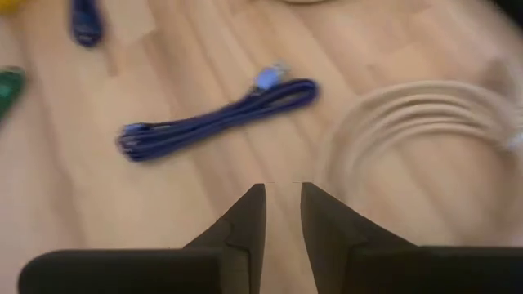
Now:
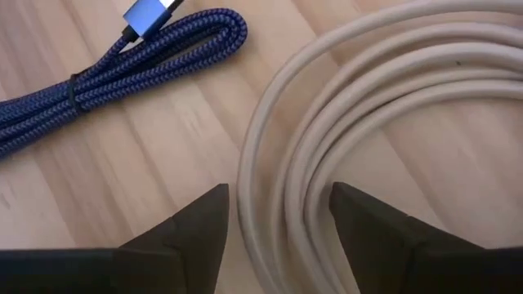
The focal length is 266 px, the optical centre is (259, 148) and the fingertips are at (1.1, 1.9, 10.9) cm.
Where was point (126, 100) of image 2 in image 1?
[246, 123]
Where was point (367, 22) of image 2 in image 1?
[385, 91]
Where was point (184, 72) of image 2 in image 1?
[282, 110]
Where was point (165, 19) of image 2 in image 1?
[276, 81]
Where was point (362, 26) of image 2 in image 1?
[382, 93]
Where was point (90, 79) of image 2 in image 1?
[232, 110]
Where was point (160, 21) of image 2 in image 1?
[273, 82]
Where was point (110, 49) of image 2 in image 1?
[243, 94]
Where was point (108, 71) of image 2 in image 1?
[242, 107]
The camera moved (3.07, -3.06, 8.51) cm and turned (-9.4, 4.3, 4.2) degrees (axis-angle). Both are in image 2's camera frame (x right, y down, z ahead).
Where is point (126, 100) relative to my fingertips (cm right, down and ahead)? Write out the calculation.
Same point in image 1: (246, 123)
Lens distortion: small
Without the rotation = (246, 123) rotated by (9.4, -4.3, -4.2) degrees = (222, 79)
Disparity in x = 222 - 126 = 96 px
Pixels from centre = 222 - 259 = -37 px
Depth = (focal length × move right - pixels from centre × move ahead) / disparity = (266 × 3.07 - (-37) × 8.51) / 96 = (816.62 - (-314.87)) / 96 = 1131.49 / 96 = 11.8 cm
Right of the camera = (x - centre x) × depth / focal length = (126 - 259) × 11.8 / 266 = -5.9 cm
Down from the camera = (y - centre y) × depth / focal length = (100 - 148) × 11.8 / 266 = -2.1 cm
Offset = (right, down, depth) - fingertips = (-5.9, -2.1, 11.8) - (1.1, 1.9, 10.9) = (-7.0, -4.0, 0.9) cm
Is that point where the fingertips would close? no
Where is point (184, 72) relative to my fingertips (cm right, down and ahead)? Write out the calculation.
Same point in image 1: (282, 110)
Lens distortion: small
Without the rotation = (282, 110) rotated by (9.4, -4.3, -4.2) degrees = (258, 63)
Disparity in x = 258 - 184 = 74 px
Pixels from centre = 258 - 259 = -1 px
Depth = (focal length × move right - pixels from centre × move ahead) / disparity = (266 × 3.07 - (-1) × 8.51) / 74 = (816.62 - (-8.51)) / 74 = 825.13 / 74 = 11.2 cm
Right of the camera = (x - centre x) × depth / focal length = (184 - 259) × 11.2 / 266 = -3.2 cm
Down from the camera = (y - centre y) × depth / focal length = (72 - 148) × 11.2 / 266 = -3.2 cm
Offset = (right, down, depth) - fingertips = (-3.2, -3.2, 11.2) - (1.1, 1.9, 10.9) = (-4.3, -5.1, 0.3) cm
Is that point where the fingertips would close? no
